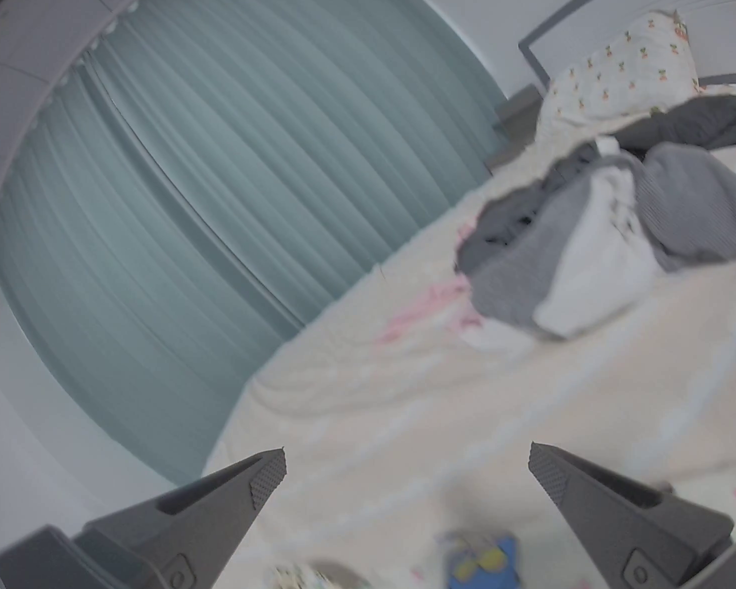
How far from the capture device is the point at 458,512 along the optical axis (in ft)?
0.429

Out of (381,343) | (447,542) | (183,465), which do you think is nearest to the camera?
(447,542)

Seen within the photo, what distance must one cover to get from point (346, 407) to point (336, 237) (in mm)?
1002

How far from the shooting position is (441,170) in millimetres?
1239

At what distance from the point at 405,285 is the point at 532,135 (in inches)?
47.07

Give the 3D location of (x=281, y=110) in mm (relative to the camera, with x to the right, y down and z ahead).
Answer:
(-427, -879, 1090)

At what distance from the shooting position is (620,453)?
8.6 cm

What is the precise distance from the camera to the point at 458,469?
6.27 inches

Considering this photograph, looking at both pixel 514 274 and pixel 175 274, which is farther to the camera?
pixel 175 274

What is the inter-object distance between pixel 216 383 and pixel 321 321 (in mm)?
852

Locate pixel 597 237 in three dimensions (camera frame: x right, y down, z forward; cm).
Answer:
(18.1, -5.1, 15.9)

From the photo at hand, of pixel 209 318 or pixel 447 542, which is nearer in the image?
pixel 447 542

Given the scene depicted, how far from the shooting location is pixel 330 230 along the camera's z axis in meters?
1.229

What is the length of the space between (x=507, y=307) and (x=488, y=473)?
140 mm

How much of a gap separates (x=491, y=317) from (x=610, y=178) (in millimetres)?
174

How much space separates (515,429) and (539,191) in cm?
28.7

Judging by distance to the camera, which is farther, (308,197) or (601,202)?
(308,197)

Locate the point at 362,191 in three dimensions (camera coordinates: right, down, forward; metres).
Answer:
(-0.034, -0.492, 1.216)

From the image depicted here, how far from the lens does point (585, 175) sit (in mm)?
177

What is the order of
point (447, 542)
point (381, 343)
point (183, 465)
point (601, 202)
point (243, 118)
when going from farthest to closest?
point (183, 465) > point (243, 118) > point (381, 343) > point (601, 202) > point (447, 542)

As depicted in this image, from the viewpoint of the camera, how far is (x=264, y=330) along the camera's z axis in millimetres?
1271

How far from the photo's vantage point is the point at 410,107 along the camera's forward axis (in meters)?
1.156

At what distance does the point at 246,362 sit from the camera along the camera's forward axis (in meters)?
1.296
